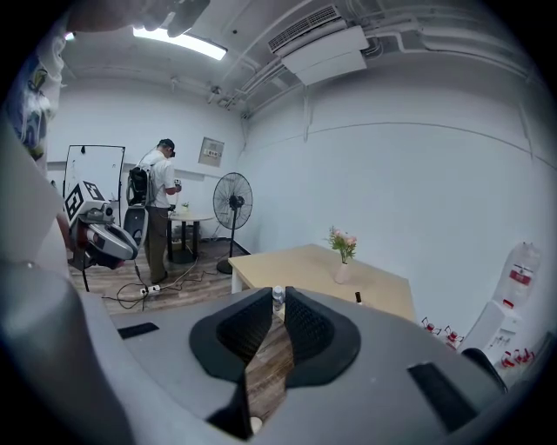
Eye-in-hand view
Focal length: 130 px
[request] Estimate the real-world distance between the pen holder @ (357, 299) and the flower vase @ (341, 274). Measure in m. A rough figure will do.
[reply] My estimate is 0.3 metres.
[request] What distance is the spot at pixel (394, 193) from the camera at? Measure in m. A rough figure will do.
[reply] That's 0.9 metres.
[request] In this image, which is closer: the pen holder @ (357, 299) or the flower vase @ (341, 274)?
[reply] Should be the pen holder.
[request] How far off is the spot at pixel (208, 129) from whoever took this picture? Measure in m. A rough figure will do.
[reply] Roughly 2.2 metres.
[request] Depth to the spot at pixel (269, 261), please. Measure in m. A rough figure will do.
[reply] 0.9 metres from the camera.
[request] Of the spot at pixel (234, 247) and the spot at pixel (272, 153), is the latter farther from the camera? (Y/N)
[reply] N.
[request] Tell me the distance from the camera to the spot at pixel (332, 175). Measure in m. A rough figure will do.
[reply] Approximately 1.3 metres.
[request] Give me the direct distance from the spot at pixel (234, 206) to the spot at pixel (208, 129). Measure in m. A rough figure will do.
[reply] Roughly 2.0 metres in a straight line.
